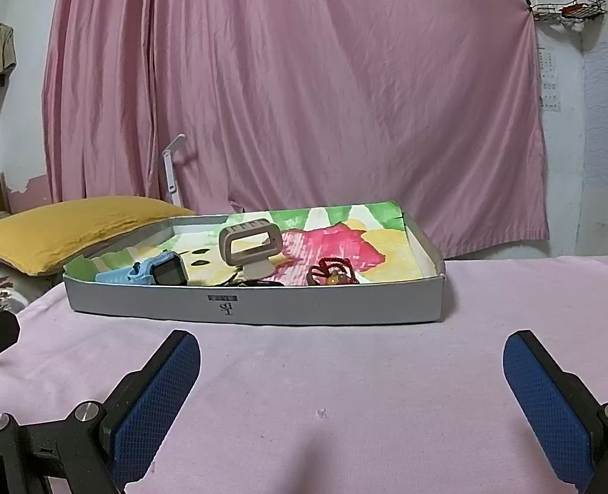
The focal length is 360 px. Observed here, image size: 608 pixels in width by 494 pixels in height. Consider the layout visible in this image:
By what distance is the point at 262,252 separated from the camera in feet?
1.21

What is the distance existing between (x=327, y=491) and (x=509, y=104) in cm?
141.5

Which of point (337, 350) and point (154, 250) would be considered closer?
point (337, 350)

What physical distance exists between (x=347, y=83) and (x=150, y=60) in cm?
90.5

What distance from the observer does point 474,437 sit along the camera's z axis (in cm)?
14.7

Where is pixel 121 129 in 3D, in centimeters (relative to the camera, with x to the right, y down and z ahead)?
(-88.1, -53.9, 150.6)

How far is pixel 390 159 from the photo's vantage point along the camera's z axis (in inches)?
50.96

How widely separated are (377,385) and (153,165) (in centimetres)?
156.0

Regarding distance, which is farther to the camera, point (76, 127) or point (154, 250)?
point (76, 127)

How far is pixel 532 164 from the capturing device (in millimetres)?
1187

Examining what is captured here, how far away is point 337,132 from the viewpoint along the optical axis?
1.31 m

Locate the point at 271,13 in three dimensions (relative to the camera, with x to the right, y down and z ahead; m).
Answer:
(-0.155, -0.917, 1.219)

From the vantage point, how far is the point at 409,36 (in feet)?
3.69

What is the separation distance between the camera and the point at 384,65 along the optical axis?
117.9 cm

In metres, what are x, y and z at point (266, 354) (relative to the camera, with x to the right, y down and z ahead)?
(-0.026, 0.072, 0.237)

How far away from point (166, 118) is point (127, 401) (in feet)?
5.40

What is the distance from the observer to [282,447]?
0.522 ft

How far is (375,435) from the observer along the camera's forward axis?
16.1cm

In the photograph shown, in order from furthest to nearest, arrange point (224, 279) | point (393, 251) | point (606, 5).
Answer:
point (606, 5)
point (393, 251)
point (224, 279)

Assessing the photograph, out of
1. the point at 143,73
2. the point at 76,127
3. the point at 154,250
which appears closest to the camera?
the point at 154,250

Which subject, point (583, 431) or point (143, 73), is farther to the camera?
point (143, 73)

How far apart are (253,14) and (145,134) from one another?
71.6cm

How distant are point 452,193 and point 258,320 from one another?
122.1 centimetres
